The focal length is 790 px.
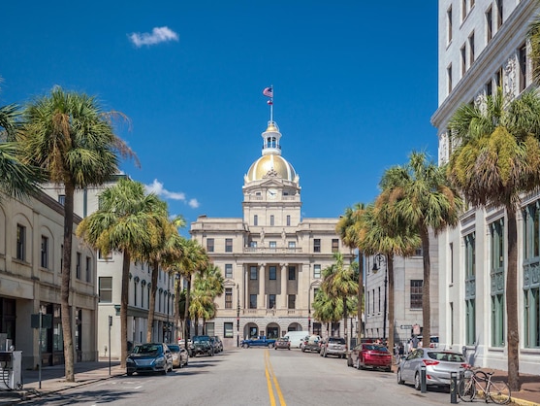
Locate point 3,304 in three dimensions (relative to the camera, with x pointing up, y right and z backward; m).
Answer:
(-4.56, -11.99, -35.69)

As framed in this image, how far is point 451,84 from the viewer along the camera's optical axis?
51217mm

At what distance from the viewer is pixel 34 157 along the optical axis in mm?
29158

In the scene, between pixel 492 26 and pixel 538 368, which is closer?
pixel 538 368

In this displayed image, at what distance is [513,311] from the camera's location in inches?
997

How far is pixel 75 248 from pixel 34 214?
8.49m

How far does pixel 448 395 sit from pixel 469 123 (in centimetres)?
891

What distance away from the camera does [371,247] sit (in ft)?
161

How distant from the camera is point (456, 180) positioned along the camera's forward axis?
86.5 feet

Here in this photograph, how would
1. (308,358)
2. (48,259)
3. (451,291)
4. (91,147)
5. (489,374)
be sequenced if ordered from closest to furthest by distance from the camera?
(489,374) < (91,147) < (48,259) < (451,291) < (308,358)

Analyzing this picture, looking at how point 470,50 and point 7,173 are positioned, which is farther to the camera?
point 470,50

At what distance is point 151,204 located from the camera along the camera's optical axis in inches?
1611

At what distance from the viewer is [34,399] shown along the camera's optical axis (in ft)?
75.5

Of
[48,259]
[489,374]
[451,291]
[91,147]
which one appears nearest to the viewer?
[489,374]

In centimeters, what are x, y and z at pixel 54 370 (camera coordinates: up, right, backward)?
(-804, -1035, -3815)

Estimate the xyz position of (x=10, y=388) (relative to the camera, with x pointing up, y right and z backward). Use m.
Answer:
(-5.39, -7.58, -23.14)

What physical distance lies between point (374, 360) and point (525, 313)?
9634 mm

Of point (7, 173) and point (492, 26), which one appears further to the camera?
point (492, 26)

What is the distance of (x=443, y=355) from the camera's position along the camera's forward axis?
90.7ft

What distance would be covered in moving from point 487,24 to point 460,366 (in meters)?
22.4

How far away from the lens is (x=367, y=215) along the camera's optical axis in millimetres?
51278

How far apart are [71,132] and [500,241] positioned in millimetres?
21916

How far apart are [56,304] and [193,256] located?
26626mm
